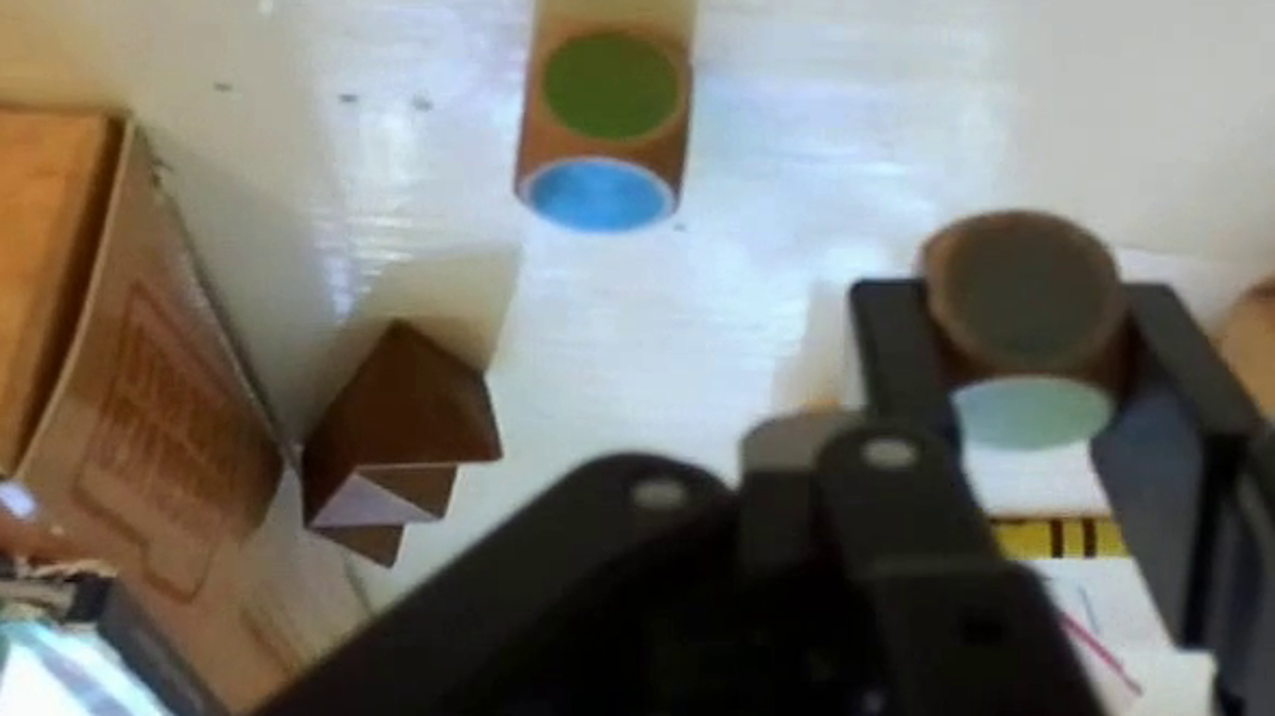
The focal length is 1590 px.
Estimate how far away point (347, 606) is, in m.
0.358
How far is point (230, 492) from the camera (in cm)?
25.9
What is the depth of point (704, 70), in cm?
20.0
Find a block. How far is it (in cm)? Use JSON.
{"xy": [605, 91], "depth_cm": 18.5}
